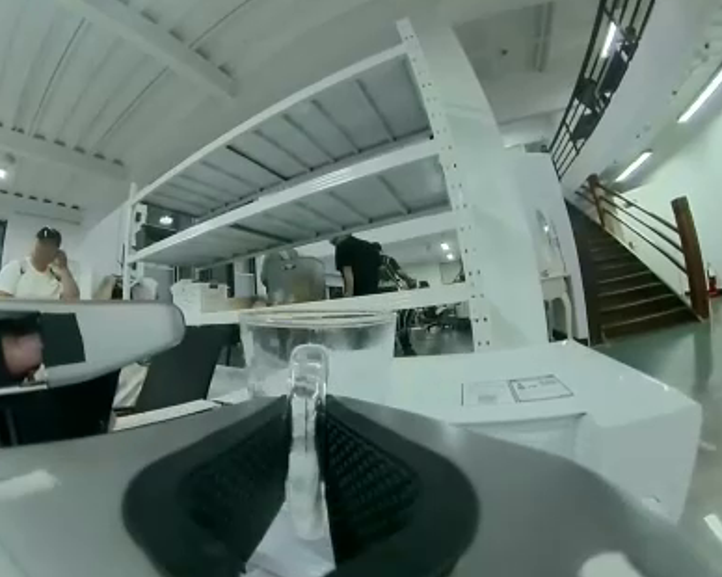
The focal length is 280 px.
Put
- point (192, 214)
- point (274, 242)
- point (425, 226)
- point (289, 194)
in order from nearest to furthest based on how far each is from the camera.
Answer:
point (289, 194) → point (274, 242) → point (192, 214) → point (425, 226)

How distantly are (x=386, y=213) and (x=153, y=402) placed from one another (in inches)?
49.92

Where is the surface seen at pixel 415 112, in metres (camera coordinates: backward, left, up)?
(-1.157, -0.276, 0.803)

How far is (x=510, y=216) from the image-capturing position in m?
1.043

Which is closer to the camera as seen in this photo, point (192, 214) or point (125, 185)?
point (192, 214)

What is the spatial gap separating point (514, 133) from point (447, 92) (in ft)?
22.772

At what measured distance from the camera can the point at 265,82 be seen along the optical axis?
1.789 metres

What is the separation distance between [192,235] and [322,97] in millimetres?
857

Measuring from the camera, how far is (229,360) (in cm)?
317.6

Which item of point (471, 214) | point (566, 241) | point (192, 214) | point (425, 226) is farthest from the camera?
point (425, 226)

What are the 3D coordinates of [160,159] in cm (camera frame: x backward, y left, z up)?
(-240.7, 217.9, 141.1)

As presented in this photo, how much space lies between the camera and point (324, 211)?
118.2 cm

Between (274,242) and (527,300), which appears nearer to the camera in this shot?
(527,300)

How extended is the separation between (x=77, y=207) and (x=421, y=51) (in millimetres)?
5171

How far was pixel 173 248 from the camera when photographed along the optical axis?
129.9 cm

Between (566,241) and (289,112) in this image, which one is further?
(566,241)

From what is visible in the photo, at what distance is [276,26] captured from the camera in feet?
4.398

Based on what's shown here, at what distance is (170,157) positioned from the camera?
7.786 ft

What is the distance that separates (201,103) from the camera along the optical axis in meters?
1.867

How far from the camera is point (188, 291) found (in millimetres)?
1577

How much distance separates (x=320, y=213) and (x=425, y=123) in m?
0.698

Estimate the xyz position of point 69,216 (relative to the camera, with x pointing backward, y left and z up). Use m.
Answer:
(-2.928, 4.557, 1.042)

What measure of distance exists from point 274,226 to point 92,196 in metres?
3.837
